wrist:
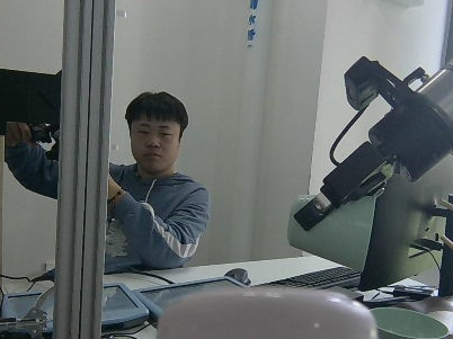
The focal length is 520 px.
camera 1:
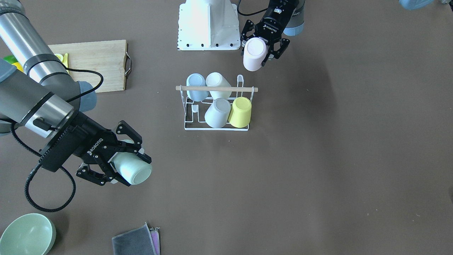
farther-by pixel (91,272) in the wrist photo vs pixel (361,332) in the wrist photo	0.600 m.
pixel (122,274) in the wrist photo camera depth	1.491 m.
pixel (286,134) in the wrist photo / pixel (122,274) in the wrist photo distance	1.404 m.
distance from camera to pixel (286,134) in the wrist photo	2.665 m.
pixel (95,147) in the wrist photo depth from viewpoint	0.709 m.
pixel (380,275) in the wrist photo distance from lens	1.139 m.
